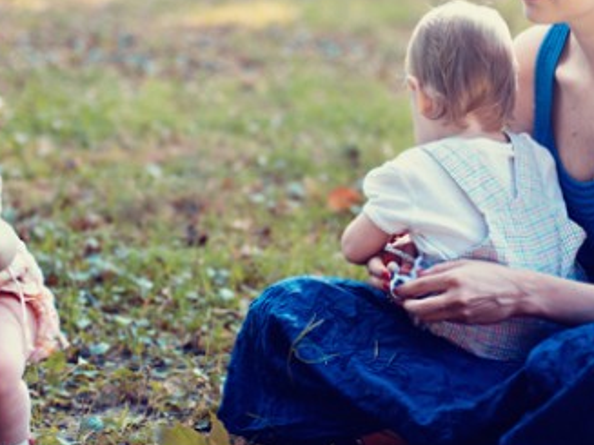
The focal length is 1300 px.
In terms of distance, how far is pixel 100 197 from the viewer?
4.98 meters

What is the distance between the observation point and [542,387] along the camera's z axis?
255 centimetres

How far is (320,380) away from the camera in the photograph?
291 cm

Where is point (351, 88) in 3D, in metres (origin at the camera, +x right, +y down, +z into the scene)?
(0.29, -0.71, 6.85)

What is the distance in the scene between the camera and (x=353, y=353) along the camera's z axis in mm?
2888

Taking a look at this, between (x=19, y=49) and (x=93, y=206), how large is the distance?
3.03 metres

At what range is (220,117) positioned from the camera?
6.19 metres

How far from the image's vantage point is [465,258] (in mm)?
2753

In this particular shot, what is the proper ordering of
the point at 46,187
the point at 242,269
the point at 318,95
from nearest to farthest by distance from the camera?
the point at 242,269
the point at 46,187
the point at 318,95

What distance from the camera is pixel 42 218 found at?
4705 mm

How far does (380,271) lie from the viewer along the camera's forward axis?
2895mm

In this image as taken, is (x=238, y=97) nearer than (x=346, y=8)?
Yes

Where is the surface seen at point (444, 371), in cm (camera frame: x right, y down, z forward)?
(31, 32, 280)

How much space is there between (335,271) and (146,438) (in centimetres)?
131

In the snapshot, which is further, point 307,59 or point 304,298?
point 307,59

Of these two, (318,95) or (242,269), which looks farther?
(318,95)

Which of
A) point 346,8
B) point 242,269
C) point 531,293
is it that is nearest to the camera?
point 531,293

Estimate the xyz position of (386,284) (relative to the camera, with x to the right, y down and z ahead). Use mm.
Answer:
(196, 136, 2883)

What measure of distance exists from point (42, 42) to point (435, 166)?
18.0ft

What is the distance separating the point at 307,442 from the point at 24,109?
3626 mm

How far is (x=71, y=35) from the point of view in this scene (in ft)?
26.6

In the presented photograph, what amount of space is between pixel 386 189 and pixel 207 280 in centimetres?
139

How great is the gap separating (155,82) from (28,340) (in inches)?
171
